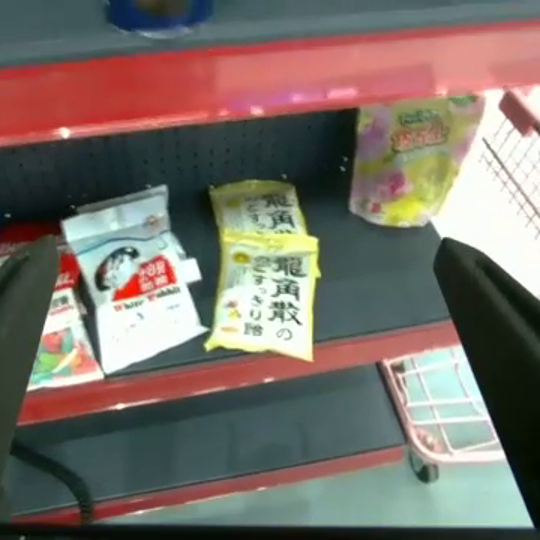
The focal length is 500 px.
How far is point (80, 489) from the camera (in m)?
0.90
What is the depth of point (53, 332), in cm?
61.3
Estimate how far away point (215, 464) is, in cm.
93.6
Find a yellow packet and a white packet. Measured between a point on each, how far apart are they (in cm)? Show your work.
Yellow packet: at (270, 261), depth: about 68.4 cm
White packet: at (116, 237), depth: about 66.7 cm
Difference across the image: about 21.3 cm
Depth difference = 68.4 - 66.7 = 1.7 cm
Distance = sqrt(difference across the image^2 + depth difference^2) = sqrt(21.3^2 + 1.7^2) = 21.4 cm
